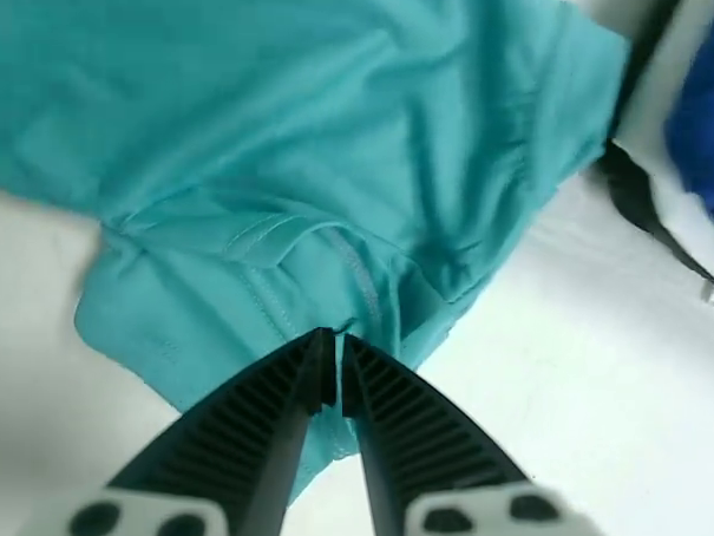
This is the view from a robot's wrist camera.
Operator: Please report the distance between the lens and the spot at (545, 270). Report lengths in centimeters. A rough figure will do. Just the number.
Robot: 22
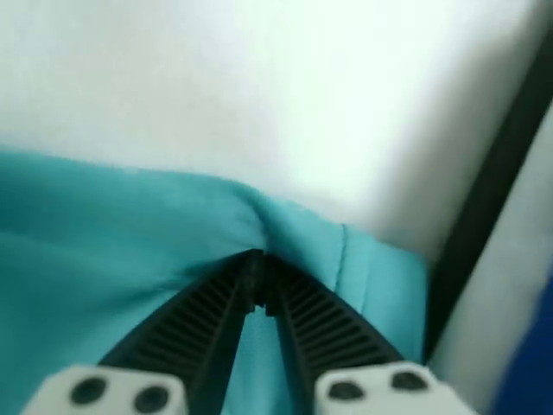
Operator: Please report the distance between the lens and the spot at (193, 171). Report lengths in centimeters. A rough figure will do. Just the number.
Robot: 12
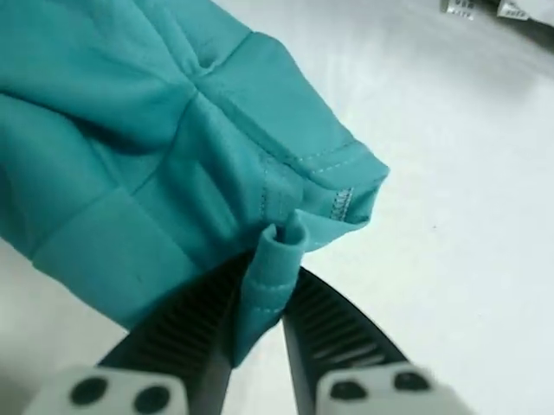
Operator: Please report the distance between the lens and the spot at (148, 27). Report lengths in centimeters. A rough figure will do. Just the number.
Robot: 13
